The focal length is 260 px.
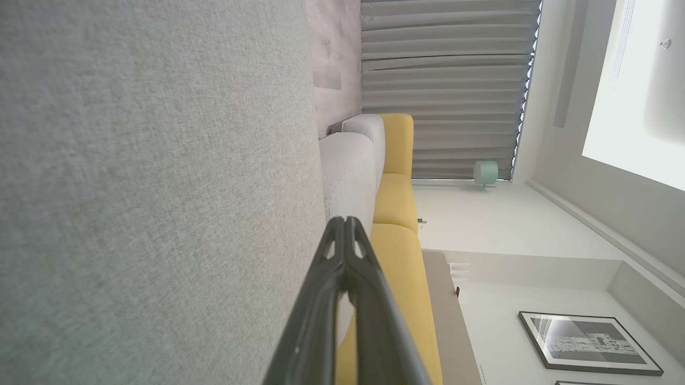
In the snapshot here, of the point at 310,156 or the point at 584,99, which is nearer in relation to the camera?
the point at 310,156

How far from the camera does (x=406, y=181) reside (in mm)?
2634

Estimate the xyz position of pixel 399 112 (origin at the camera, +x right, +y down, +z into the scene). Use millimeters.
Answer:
(760, -1204, 3440)

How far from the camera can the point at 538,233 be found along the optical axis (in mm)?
2181

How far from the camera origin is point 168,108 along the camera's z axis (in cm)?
12.0

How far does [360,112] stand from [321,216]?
313.2 cm

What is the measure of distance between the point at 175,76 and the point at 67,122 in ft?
0.178

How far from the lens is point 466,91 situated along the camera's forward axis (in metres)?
3.206

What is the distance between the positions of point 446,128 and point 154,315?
375.0 cm

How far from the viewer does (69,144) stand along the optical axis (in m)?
0.083

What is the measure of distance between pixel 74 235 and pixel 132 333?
5.0cm

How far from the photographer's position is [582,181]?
2527 millimetres

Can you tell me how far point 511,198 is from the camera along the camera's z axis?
2.976 metres

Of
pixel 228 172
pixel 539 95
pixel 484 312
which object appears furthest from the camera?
pixel 539 95

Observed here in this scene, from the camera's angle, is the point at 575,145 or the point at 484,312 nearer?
the point at 484,312

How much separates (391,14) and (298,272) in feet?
12.020

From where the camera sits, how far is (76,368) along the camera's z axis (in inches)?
3.46

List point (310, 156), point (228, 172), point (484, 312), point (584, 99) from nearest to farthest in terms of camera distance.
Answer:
point (228, 172) → point (310, 156) → point (484, 312) → point (584, 99)

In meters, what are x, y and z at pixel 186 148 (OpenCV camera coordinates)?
(-0.078, -0.028, 0.131)

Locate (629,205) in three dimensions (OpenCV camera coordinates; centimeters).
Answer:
(232.5, 1.2, 199.5)

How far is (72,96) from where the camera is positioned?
0.273 feet

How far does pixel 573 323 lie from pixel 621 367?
328mm

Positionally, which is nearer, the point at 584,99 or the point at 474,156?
the point at 584,99
